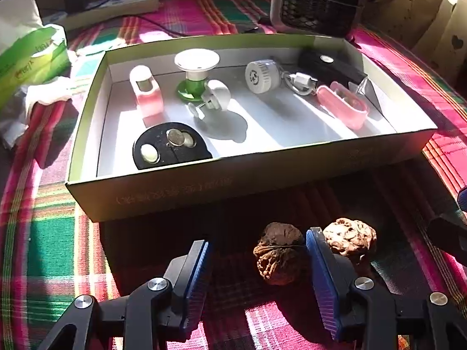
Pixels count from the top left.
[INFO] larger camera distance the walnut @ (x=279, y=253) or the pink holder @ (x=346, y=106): The pink holder
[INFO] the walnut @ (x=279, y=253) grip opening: 2.2 cm
